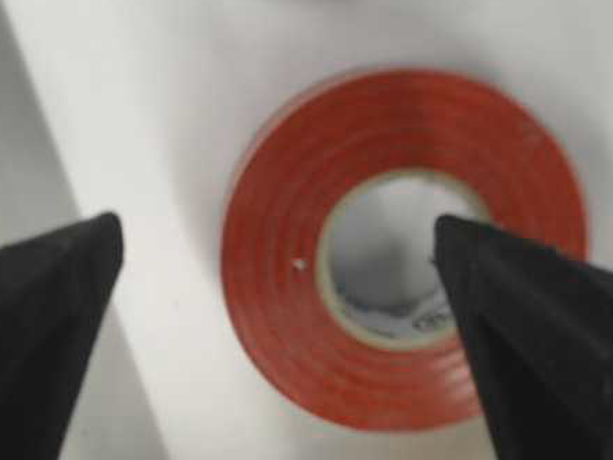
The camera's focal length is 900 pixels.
Tell me the distance between the camera and the spot at x=132, y=46. No need to be exact.
=> 7 in
How much distance separates the camera from the spot at x=411, y=239? No need to be exact.
=> 7 in
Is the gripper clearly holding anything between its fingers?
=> No, nothing between them looks gripped
How far does the spot at x=157, y=61 lie from the point of view of this shot? No need to be exact.
=> 7 in
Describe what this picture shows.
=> A blurry close-up from above shows a roll of red tape lying on a white surface, with two dark gripper fingers reaching in from the left and right.
how far away is the red tape at x=398, y=251 from the camera in this shot
No need to be exact.
=> 7 in
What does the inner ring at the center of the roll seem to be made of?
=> Cardboard or paper
